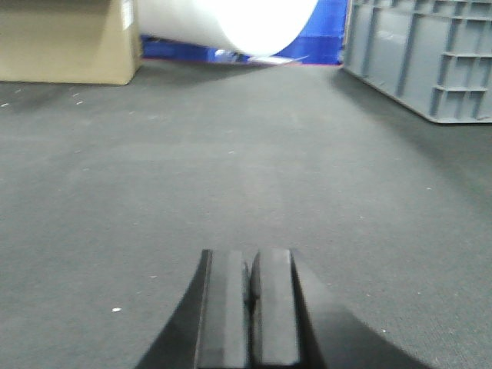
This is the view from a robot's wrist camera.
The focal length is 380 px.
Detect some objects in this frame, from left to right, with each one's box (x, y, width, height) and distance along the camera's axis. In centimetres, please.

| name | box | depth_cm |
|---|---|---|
| cardboard box | [0, 0, 141, 85] | 91.9 |
| white cylindrical roll | [138, 0, 179, 56] | 108.6 |
| gray plastic crate | [344, 0, 148, 123] | 74.2 |

